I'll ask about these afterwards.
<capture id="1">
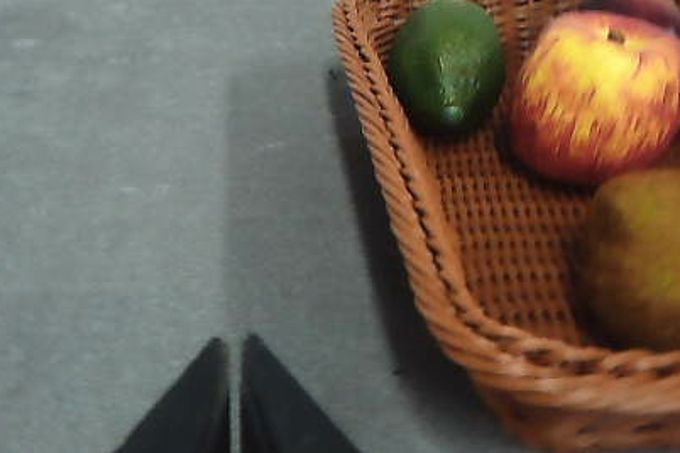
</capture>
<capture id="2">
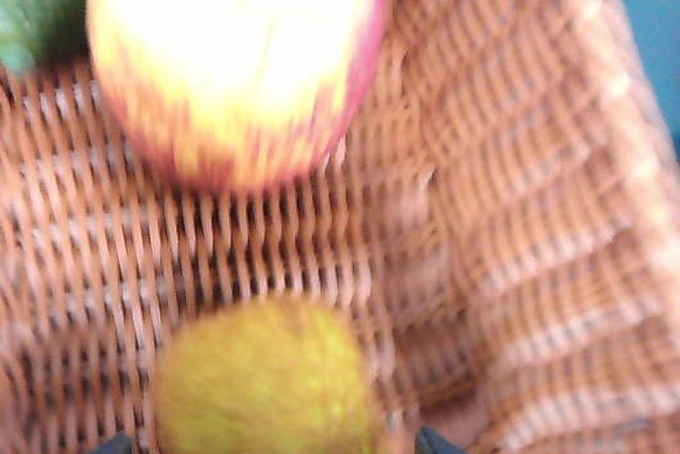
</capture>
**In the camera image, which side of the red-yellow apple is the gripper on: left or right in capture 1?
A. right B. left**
B.

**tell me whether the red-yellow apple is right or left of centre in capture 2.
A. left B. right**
A.

